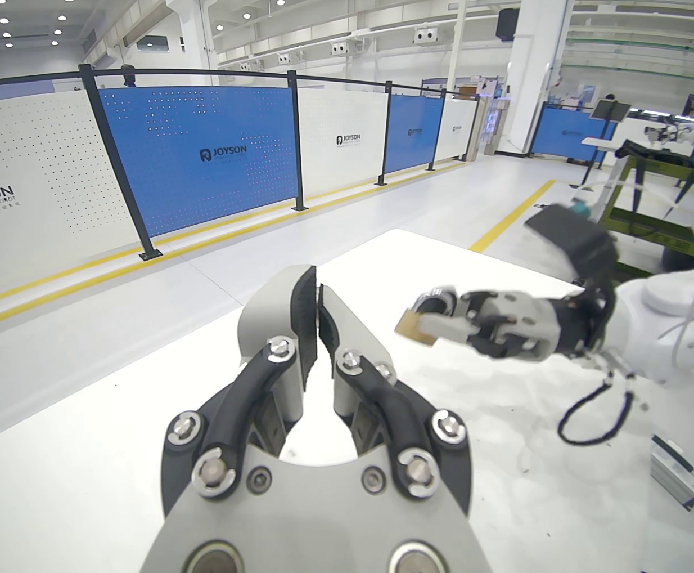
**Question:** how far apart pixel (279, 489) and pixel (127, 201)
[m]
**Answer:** 2.208

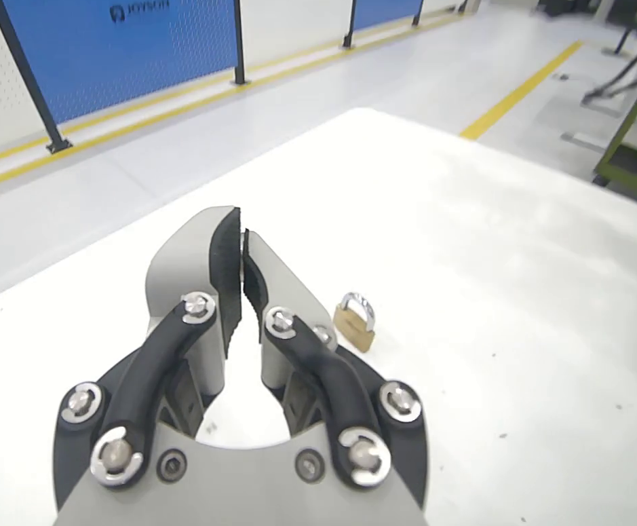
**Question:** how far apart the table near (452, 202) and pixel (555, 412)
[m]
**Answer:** 0.300

